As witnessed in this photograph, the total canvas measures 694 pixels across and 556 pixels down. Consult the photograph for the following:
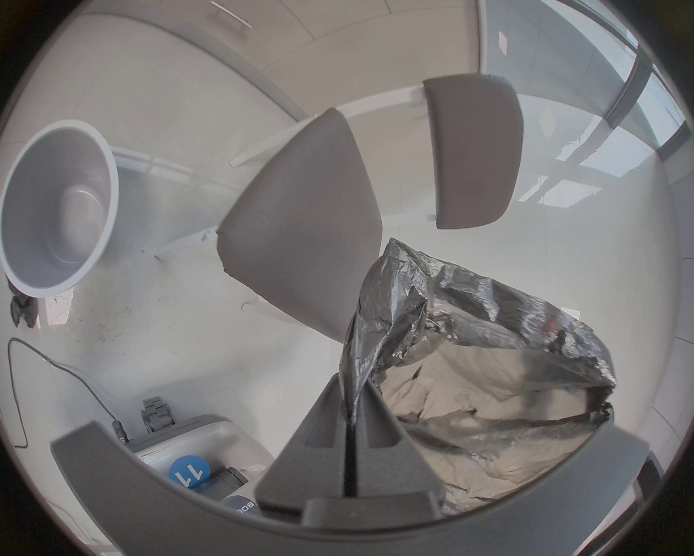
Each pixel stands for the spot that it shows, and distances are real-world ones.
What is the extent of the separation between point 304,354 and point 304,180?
894 mm

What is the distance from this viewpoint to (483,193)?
371mm

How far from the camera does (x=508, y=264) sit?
767 mm

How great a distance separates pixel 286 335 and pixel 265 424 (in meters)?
0.438

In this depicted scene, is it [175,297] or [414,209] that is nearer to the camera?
[175,297]

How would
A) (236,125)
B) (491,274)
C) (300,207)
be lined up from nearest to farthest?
1. (300,207)
2. (236,125)
3. (491,274)

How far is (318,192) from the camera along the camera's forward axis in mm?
239

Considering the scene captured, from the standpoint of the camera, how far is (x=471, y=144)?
282mm

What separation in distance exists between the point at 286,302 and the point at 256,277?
0.054m

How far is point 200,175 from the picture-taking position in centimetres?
41.9

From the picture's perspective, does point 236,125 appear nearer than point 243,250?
No

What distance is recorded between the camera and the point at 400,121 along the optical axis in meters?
0.628

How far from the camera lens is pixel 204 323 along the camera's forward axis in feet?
1.579

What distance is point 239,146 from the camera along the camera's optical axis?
0.513 m

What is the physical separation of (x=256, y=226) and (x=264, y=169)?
0.240 ft

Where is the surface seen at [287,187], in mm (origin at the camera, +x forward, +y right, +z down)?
(191, -65, -101)

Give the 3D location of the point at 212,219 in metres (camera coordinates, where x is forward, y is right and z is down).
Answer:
(0.482, -0.411, -0.179)

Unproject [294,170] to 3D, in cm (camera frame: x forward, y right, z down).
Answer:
(19.7, -6.1, -12.7)

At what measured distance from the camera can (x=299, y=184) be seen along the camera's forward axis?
204 mm

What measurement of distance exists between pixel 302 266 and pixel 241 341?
561 mm

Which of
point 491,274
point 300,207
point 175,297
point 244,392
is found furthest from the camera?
point 491,274

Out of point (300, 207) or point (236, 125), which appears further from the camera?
point (236, 125)

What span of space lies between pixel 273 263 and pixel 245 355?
0.615m
